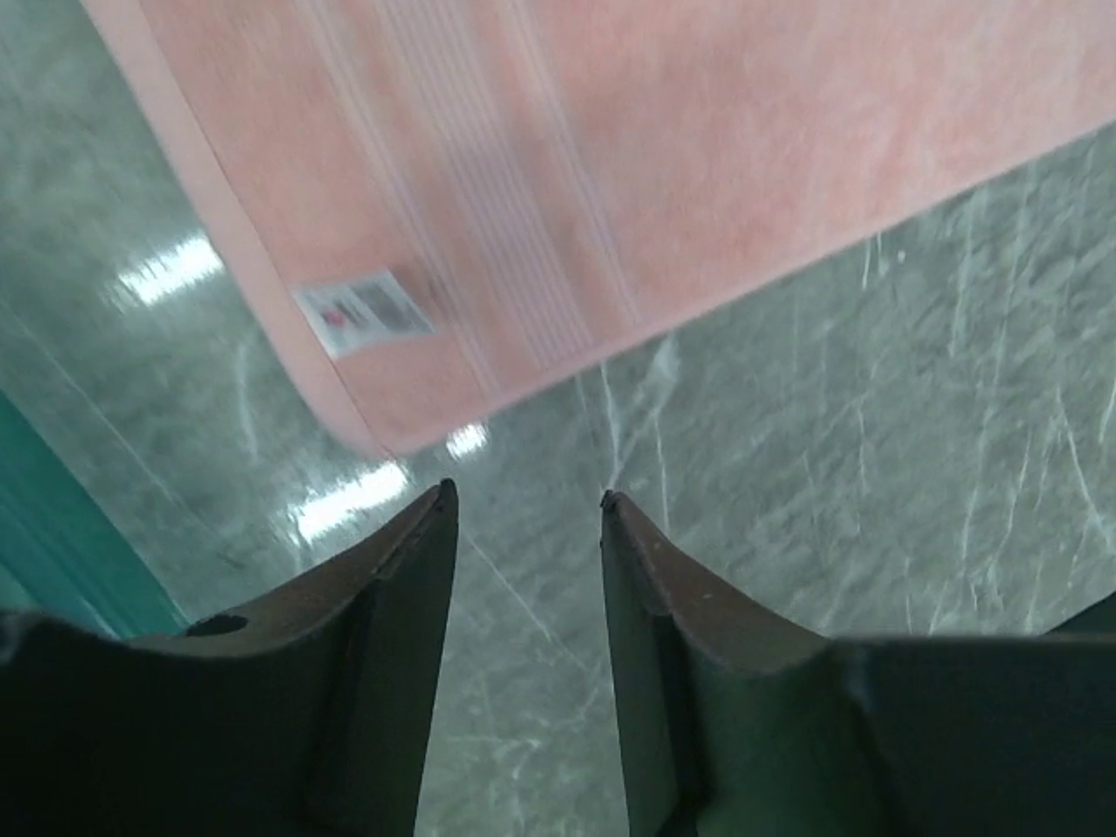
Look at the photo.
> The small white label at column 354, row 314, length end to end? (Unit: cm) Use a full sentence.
The true length of the small white label at column 354, row 314, not its pixel size, is 3.8 cm.
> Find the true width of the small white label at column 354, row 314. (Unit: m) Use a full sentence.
The breadth of the small white label at column 354, row 314 is about 0.024 m.
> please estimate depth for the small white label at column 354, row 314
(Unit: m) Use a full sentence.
In this image, the depth of the small white label at column 354, row 314 is roughly 0.257 m.
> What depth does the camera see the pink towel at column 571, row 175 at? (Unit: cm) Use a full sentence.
From where the picture was taken, the pink towel at column 571, row 175 is about 26.2 cm away.
